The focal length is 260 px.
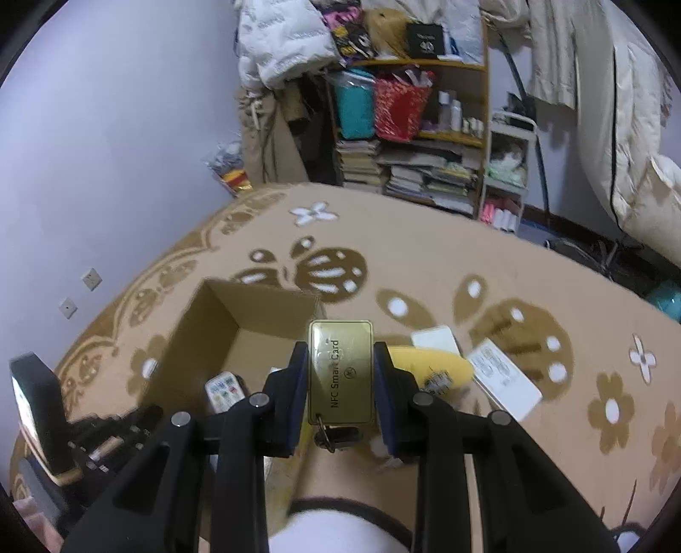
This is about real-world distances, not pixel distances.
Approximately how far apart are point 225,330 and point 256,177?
3.603ft

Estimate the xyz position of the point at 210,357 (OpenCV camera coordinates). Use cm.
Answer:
(-16.0, 9.4, 29.2)

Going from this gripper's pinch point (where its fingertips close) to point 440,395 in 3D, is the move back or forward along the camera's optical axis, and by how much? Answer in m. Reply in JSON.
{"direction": "forward", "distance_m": 0.135}

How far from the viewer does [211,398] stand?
0.266 meters

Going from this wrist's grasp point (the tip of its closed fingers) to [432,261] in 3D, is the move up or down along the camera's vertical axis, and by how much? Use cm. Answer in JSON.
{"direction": "up", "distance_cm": 7.0}

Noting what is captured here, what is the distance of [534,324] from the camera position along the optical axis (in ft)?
0.950

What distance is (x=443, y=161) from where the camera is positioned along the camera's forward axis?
1.001m

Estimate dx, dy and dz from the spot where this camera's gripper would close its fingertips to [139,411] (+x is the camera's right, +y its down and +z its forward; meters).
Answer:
(-0.192, 0.087, 0.045)

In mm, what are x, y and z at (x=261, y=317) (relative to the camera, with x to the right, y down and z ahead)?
(-94, 43, 310)

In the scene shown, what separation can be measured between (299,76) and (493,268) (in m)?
1.105

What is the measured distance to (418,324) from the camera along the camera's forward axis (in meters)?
0.328

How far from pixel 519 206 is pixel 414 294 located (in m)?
0.943

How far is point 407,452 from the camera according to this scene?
6.4 centimetres

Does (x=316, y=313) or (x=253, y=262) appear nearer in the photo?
(x=316, y=313)

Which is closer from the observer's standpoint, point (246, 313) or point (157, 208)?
point (246, 313)

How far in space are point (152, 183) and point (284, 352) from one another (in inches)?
47.36

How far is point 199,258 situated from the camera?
19.44 inches

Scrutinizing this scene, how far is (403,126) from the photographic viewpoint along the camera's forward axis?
861 millimetres

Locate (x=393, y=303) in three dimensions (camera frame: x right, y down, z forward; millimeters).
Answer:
(75, 28, 355)

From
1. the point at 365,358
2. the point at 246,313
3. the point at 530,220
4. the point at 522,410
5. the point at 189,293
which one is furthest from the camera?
the point at 530,220

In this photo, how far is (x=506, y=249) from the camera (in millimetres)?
401

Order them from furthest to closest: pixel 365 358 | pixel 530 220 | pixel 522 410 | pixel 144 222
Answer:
pixel 530 220 → pixel 144 222 → pixel 522 410 → pixel 365 358

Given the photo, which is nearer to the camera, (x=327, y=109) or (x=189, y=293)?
(x=189, y=293)

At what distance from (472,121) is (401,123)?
0.317m

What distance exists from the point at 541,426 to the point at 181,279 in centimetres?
62.6

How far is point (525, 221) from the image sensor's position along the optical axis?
111.0cm

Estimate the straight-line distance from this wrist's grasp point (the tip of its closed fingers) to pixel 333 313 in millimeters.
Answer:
227
